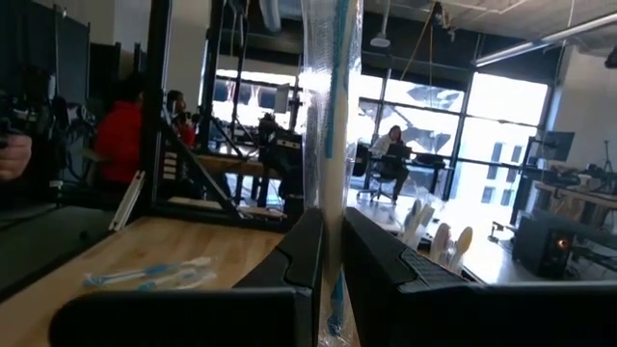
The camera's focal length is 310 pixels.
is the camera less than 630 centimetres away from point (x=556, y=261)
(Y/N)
Y
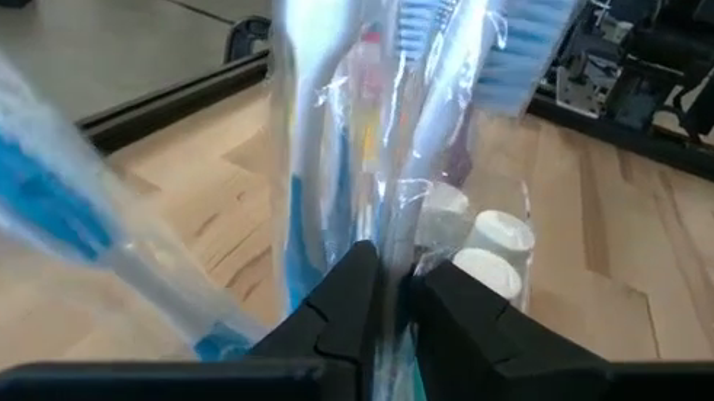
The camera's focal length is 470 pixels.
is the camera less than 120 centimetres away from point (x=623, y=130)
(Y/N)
Y
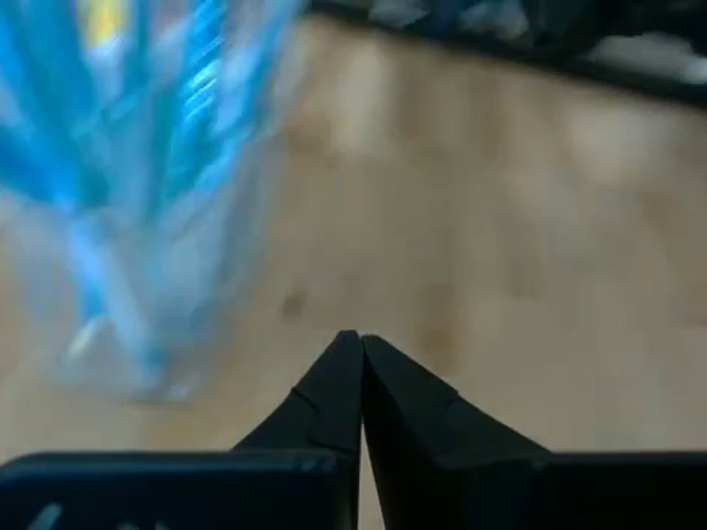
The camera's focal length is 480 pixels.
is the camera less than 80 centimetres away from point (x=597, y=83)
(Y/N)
Y
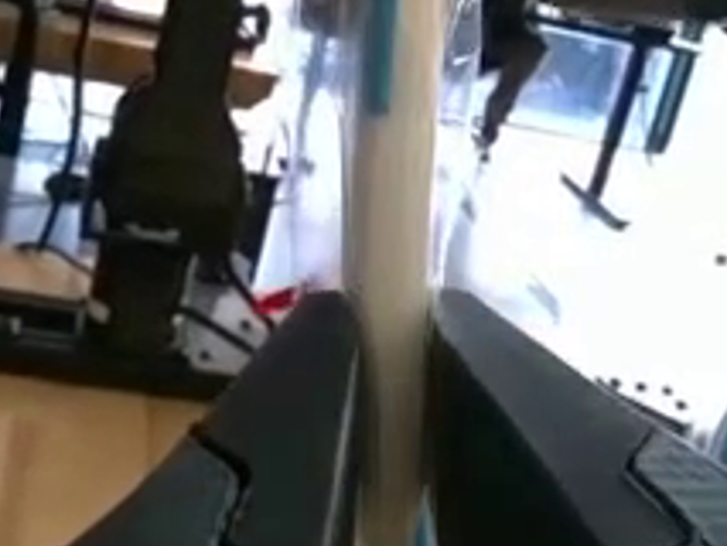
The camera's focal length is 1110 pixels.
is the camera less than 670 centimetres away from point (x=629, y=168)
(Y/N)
Y
